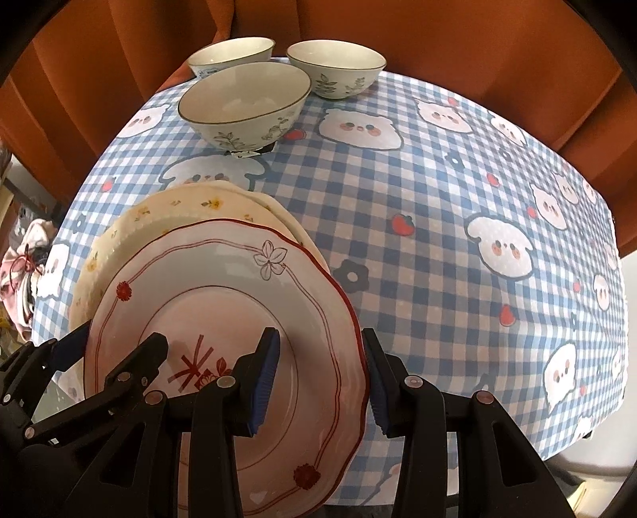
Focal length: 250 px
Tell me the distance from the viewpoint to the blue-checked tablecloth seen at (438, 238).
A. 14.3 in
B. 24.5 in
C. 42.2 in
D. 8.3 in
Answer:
D
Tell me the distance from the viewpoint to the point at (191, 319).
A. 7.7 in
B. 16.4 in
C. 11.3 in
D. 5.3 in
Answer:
D
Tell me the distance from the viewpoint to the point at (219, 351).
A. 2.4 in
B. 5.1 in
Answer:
B
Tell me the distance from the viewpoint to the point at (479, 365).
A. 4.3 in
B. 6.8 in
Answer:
B
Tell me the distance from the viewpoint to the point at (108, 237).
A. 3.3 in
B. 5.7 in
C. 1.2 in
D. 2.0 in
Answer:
B
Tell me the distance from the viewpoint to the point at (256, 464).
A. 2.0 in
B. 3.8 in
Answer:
B
